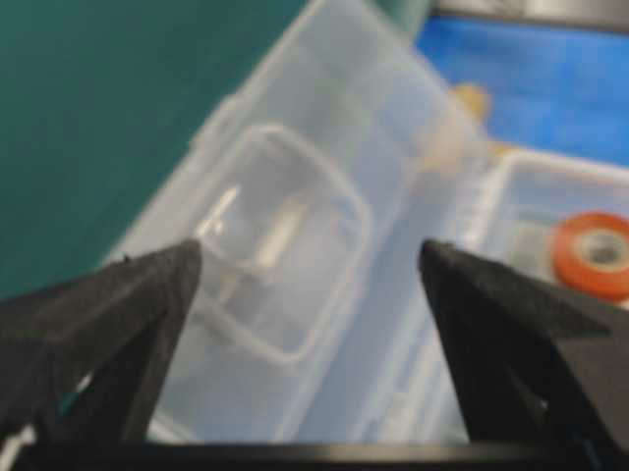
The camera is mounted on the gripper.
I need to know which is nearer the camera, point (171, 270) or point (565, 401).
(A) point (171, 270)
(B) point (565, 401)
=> B
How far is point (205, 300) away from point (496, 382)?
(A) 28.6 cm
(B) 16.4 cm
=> A
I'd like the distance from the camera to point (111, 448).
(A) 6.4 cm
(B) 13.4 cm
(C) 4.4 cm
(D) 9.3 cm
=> D
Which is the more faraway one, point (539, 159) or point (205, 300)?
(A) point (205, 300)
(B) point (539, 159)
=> B
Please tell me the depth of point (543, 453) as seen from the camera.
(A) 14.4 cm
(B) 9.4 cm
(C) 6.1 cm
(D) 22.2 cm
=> B
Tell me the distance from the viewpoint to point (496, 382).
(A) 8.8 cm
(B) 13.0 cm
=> B
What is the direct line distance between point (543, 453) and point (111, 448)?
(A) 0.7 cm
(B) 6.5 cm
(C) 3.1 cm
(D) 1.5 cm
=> B
